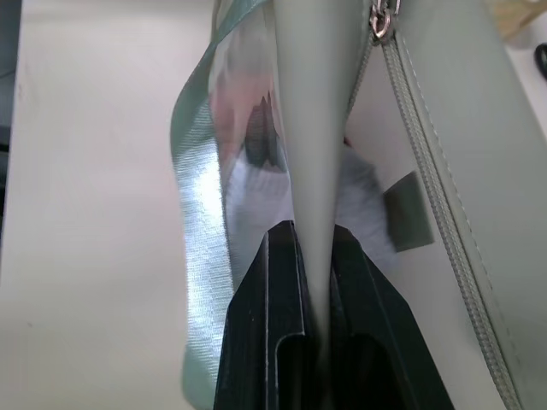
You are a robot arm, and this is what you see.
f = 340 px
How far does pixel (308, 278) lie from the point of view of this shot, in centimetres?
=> 6.8 centimetres
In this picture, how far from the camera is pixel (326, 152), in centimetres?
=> 6.9 centimetres
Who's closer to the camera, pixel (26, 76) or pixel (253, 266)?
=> pixel (253, 266)
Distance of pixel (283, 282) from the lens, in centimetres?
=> 6.3 centimetres
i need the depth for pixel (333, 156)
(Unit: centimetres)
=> 7.0 centimetres
